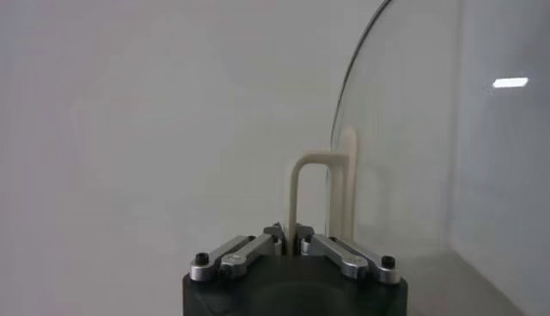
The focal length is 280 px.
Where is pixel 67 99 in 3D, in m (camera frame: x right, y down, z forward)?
(-0.399, -0.122, 0.539)

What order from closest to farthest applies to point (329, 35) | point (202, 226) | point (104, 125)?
point (329, 35) → point (202, 226) → point (104, 125)

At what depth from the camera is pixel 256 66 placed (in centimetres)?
47.1

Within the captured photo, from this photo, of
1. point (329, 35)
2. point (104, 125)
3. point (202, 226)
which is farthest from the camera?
point (104, 125)

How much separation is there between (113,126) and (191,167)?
175 millimetres

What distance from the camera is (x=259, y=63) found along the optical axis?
0.470m

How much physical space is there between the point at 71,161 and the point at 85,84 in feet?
0.485

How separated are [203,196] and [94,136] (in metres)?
0.244

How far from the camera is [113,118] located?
1.714 ft

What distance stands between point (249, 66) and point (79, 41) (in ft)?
1.126

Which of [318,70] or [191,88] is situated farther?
[191,88]

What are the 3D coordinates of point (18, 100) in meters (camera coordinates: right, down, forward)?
(-0.509, -0.124, 0.557)

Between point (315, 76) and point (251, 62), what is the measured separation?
0.363ft

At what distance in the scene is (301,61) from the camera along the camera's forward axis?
0.459 m

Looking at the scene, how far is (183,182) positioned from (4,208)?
0.391 meters

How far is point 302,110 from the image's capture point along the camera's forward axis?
45.8 centimetres

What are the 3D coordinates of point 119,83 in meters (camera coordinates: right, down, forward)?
(-0.289, -0.146, 0.521)

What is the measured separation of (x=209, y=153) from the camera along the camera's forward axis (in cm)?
48.5

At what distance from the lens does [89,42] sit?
1.744ft

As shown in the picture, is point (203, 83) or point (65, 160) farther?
point (65, 160)

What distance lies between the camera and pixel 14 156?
558 millimetres

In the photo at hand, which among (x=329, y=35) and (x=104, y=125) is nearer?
(x=329, y=35)

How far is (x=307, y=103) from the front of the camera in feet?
1.497
